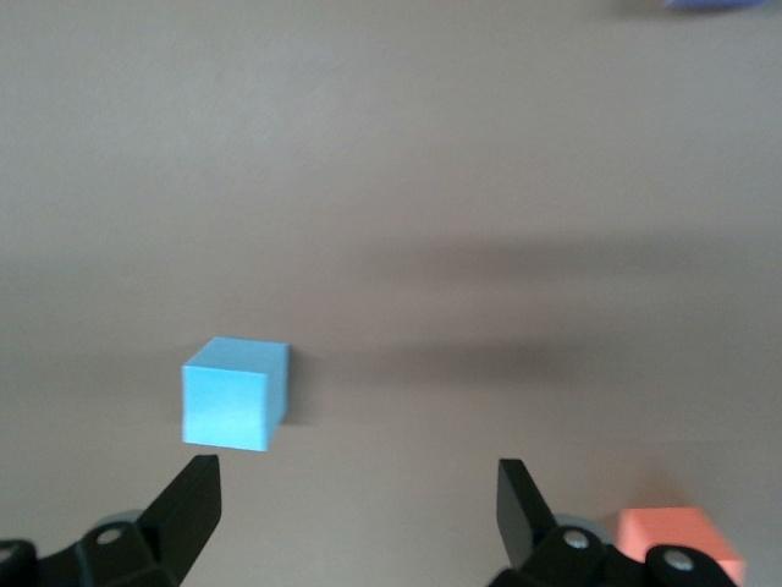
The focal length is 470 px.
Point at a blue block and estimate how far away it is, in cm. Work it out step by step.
Position in the image: (235, 379)
Edges: (229, 446), (238, 339)
Span in the image = √((238 - 229)² + (446 - 339)²) = 107 px
Actual span ≈ 8.1 cm
Distance from the camera = focal length × actual span / span in the image = 470 × 8.1 / 107 = 35.6 cm
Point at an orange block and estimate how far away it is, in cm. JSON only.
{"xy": [650, 526], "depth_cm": 38.7}
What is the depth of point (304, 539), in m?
0.429
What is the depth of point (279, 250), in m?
0.362
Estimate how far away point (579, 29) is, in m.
0.317
